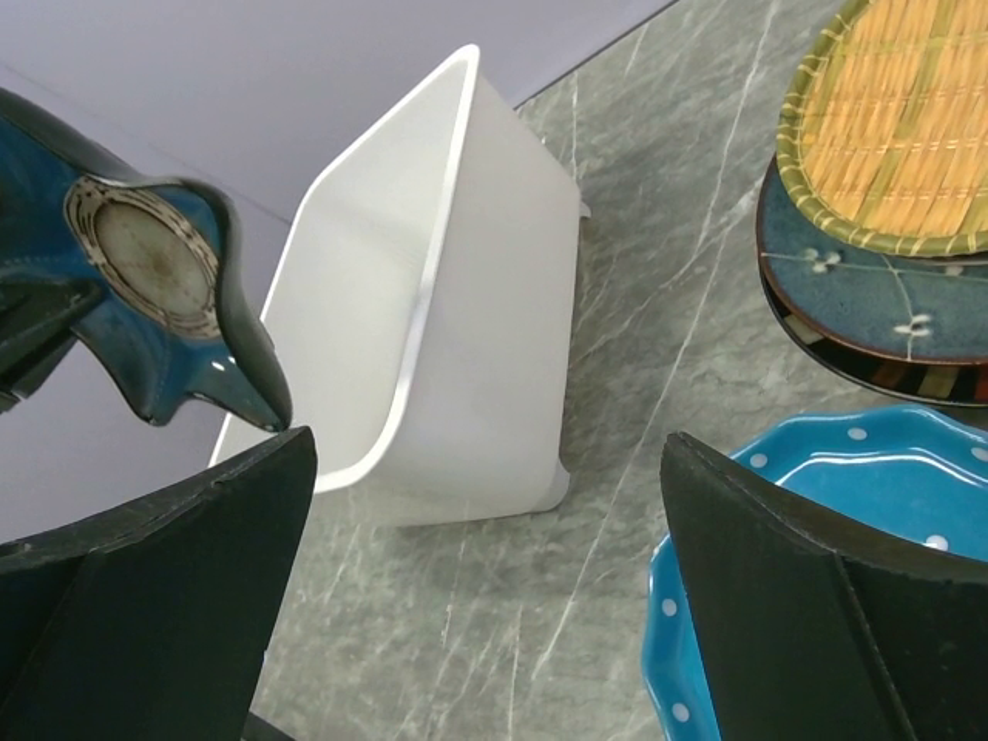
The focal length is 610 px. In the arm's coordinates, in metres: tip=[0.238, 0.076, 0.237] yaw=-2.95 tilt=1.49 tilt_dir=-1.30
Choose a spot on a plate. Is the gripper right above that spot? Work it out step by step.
Plate: at (900, 470)
Where the gripper would land: (853, 598)
Gap right in the image ≈ 0.044 m
Gap up in the image ≈ 0.040 m
Image right, in the arm's axes = (cos(yaw), sin(yaw)) = (cos(-2.95), sin(-2.95)) = (-0.982, -0.190)
Image up, in the arm's axes = (-sin(yaw), cos(yaw)) = (0.190, -0.982)
Move = gap right × image right + gap up × image up = 0.044 × (-0.982, -0.190) + 0.040 × (0.190, -0.982) = (-0.036, -0.048) m
Goal = tip + move = (0.238, 0.076) + (-0.036, -0.048) = (0.202, 0.028) m
Length of the move = √((-0.036)² + (-0.048)²) = 0.060 m
Lined up (within 0.02 m)? 0.060 ≥ 0.02, so no
